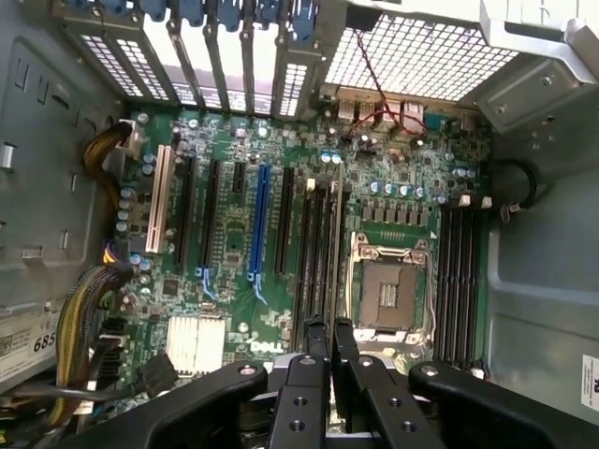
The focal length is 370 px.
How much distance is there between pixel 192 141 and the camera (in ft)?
1.017

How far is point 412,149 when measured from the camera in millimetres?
331

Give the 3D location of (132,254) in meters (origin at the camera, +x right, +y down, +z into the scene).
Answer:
(-0.133, 0.021, 0.294)

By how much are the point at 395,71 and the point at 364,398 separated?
23.7 cm

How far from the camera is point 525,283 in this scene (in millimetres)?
287

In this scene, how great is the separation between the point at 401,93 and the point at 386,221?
0.347ft

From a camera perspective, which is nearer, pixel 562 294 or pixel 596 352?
pixel 596 352

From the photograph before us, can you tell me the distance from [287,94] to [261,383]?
219 mm

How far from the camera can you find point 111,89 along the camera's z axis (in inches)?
11.06

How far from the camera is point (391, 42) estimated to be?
0.741ft

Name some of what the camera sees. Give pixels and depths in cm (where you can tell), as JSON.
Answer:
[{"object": "socket", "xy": [388, 289], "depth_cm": 31.8}, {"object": "ram", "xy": [335, 253]}]

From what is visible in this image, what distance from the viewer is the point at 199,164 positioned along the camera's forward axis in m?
0.309

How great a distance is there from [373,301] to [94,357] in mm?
218

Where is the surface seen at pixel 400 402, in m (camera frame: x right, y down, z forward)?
(0.024, 0.041, 0.086)

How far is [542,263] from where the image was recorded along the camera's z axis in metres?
0.272

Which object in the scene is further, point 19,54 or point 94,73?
point 94,73

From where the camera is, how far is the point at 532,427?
77mm

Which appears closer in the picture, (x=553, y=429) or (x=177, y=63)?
(x=553, y=429)
